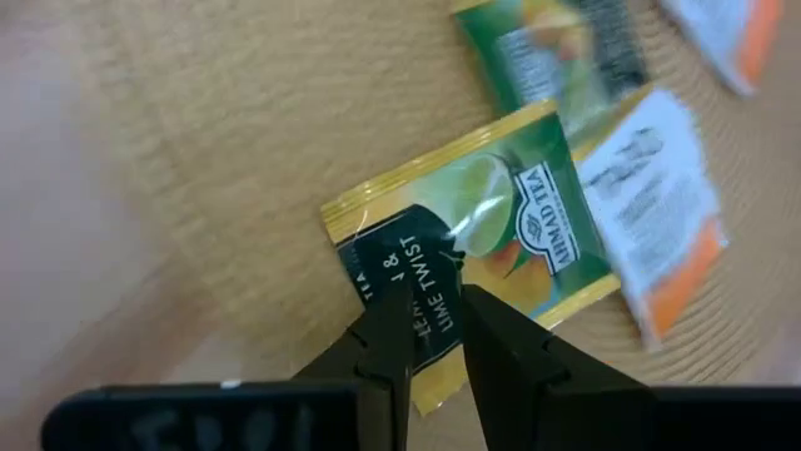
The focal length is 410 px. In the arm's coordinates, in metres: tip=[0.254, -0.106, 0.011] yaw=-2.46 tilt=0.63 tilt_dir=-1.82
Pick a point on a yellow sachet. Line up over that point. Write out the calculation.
Yellow sachet: at (469, 238)
Spot straight below the gripper: (436, 298)
Gap right in the image ≈ 0.012 m
Gap up in the image ≈ 0.016 m
Image right, in the arm's axes = (cos(yaw), sin(yaw)) = (cos(-2.46), sin(-2.46)) = (-0.777, -0.630)
Image up, in the arm's axes = (-sin(yaw), cos(yaw)) = (0.630, -0.777)
Move = gap right * image right + gap up * image up = 0.012 * (-0.777, -0.630) + 0.016 * (0.630, -0.777) = (0.001, -0.020) m
Goal = tip + move = (0.254, -0.106) + (0.001, -0.020) = (0.255, -0.126) m
Distance to move = sqrt(0.001^2 + (-0.020)^2) = 0.02002 m
Lined up before moving (within 0.02 m)? 0.02002 >= 0.02, so no
